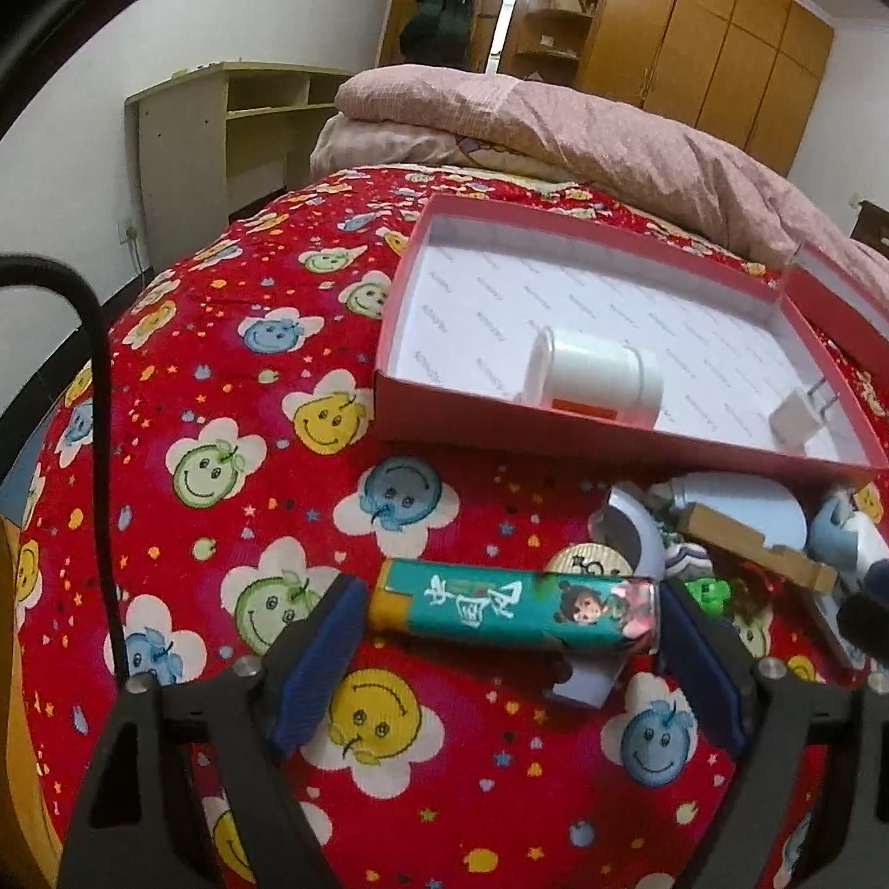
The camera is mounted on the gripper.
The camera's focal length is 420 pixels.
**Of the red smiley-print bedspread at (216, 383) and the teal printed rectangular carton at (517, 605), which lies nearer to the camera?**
The teal printed rectangular carton

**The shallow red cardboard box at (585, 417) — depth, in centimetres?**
12.9 cm

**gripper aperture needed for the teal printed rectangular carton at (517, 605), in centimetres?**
2.2 cm

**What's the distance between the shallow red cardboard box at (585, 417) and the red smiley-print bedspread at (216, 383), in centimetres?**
14.7 cm

